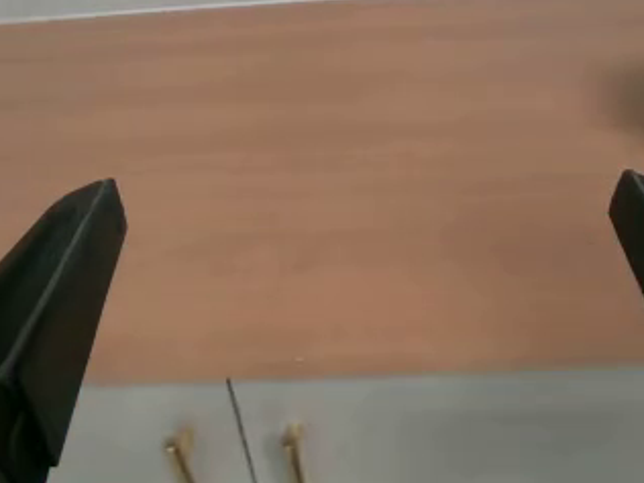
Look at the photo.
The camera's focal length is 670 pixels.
Check which of pixel (235, 151) and pixel (553, 394) is farther from the camera.

pixel (235, 151)

Camera distance of pixel (19, 210)? (in meters) Round it.

about 0.51m

From the camera, how far is pixel (51, 17)? (in meters) Round it.

about 0.82m

Pixel (204, 473) closer than 0.2m to the lens?

no

